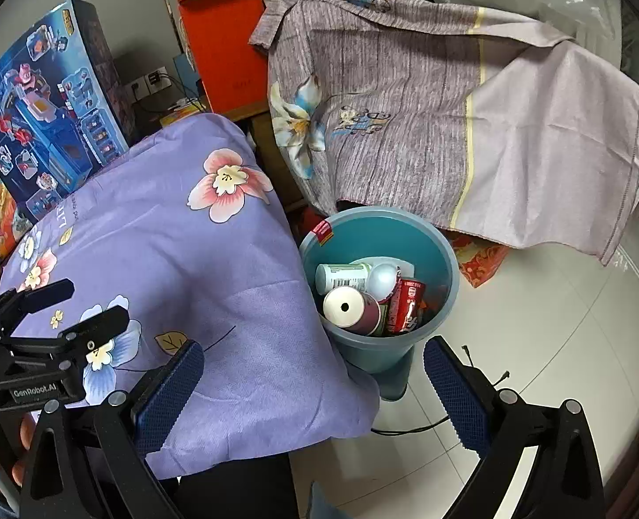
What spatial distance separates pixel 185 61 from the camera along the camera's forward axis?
2.268 ft

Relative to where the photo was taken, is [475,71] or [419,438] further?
[419,438]

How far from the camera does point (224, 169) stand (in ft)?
1.300

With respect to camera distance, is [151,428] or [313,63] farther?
[313,63]

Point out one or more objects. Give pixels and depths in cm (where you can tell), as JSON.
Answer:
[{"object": "thin black cable", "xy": [415, 431]}, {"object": "red soda can", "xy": [406, 308], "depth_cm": 39.4}, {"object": "grey-lilac flower-print sheet", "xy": [450, 114], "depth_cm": 42.2}, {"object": "tall blue toy-set box", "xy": [49, 105]}, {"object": "green-and-white bottle", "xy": [345, 277], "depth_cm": 41.7}, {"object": "teal round plastic bin", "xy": [444, 255], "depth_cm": 37.0}]

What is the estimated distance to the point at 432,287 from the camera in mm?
420

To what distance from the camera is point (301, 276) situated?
0.310 meters

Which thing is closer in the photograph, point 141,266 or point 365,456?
point 141,266

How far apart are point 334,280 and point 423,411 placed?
1.576 ft

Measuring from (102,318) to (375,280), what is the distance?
36.4cm

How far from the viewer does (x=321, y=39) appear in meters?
0.437

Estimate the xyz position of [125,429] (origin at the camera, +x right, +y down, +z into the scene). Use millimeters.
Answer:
(-53, 47, 49)

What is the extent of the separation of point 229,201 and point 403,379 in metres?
0.582

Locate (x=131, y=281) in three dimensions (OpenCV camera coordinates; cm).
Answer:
(-26.7, 3.1, 31.7)

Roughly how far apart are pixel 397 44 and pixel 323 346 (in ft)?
2.091

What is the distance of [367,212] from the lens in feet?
1.425

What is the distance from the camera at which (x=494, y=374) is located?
608 mm

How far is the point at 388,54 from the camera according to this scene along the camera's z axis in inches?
18.87
